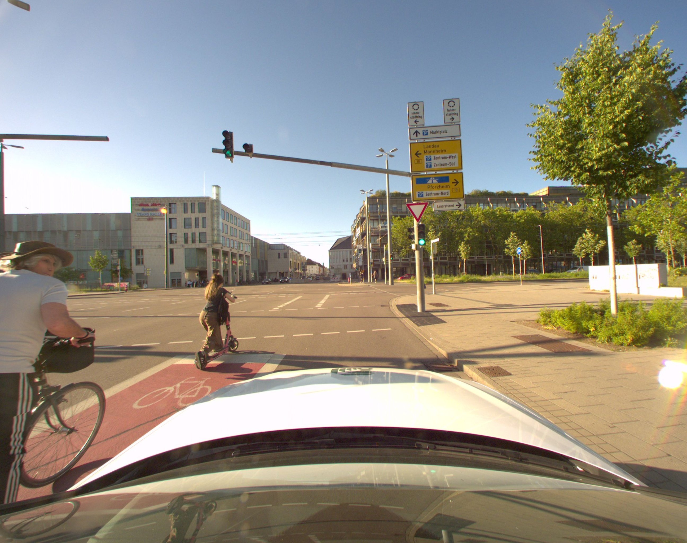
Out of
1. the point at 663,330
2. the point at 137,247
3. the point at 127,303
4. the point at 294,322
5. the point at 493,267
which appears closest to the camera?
the point at 663,330

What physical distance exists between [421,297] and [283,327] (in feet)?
31.3

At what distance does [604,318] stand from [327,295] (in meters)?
14.5

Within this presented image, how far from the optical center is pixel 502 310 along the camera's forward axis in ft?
29.1

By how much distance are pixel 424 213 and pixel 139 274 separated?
231ft

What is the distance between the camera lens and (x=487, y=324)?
6.81m

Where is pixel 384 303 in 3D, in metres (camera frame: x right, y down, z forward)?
(1.75, 1.61, 12.37)

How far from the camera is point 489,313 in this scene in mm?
8361

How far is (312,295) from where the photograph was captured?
18154 mm

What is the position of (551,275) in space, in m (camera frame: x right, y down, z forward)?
(24.15, 0.61, 30.59)

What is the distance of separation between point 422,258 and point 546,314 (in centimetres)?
5581

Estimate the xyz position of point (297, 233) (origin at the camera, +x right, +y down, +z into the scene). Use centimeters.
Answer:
(-637, -452, 3236)

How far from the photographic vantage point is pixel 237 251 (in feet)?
248

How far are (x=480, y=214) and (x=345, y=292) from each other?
148 ft

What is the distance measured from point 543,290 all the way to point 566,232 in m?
58.0

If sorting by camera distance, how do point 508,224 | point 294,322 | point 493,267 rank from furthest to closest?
point 493,267 → point 508,224 → point 294,322

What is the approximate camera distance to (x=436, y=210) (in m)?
9.49

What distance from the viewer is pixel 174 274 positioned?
196ft

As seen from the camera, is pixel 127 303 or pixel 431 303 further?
pixel 127 303

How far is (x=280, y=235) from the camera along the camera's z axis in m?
32.6

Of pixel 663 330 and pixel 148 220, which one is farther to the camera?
pixel 148 220

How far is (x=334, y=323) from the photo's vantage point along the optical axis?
785 cm

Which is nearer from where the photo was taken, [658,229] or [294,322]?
[294,322]
